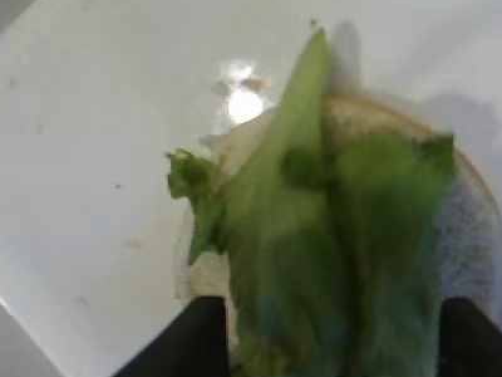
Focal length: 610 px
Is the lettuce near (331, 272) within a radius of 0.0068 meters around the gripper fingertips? No.
